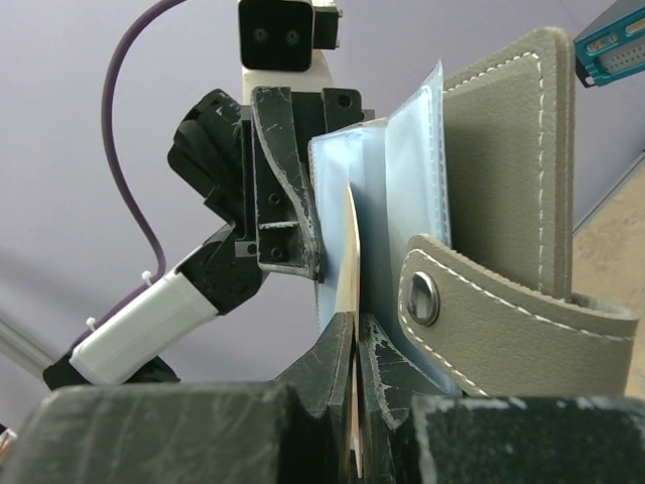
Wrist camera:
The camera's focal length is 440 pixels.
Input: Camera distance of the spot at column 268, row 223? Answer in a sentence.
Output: Along the camera's viewing axis, the spot at column 268, row 223 is 23.6 centimeters out.
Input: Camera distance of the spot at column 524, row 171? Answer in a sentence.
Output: Along the camera's viewing axis, the spot at column 524, row 171 is 7.8 centimeters out.
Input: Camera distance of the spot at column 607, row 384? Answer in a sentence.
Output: Along the camera's viewing axis, the spot at column 607, row 384 is 6.7 centimeters out.
